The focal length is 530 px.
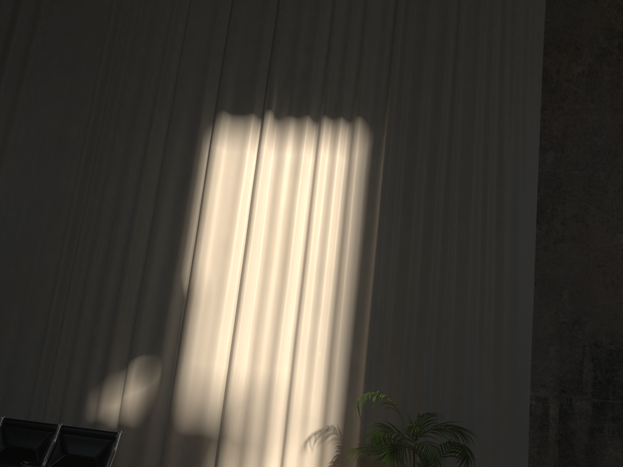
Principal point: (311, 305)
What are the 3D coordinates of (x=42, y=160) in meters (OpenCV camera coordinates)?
(-3.20, -1.72, 6.36)

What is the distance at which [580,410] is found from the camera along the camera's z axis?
5.24 m

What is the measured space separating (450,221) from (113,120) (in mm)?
4122

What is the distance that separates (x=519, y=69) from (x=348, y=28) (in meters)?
1.97

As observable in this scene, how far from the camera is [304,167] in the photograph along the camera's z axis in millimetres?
5925

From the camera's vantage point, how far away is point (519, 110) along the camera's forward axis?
5750 millimetres

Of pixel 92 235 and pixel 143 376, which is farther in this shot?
pixel 92 235

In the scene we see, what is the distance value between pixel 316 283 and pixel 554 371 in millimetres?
2559

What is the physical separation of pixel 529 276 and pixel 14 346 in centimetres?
563

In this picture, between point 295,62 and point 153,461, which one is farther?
point 295,62

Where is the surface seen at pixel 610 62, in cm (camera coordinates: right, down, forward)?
(328, -266, 586)

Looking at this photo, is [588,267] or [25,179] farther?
[25,179]

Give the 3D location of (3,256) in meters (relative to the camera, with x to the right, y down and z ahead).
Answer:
(-3.57, -0.57, 6.20)

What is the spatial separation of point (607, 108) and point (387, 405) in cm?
399

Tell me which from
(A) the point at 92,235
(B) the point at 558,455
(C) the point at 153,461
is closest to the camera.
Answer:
(B) the point at 558,455

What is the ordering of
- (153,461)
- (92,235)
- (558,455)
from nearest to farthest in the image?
(558,455) < (153,461) < (92,235)

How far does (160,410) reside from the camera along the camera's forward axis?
18.5ft

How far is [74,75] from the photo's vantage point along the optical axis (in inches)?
258

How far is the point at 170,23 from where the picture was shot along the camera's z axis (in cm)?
646

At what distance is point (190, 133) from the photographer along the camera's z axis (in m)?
6.21

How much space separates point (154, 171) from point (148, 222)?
0.61 metres

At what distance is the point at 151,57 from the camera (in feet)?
21.1

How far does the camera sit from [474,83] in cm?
584
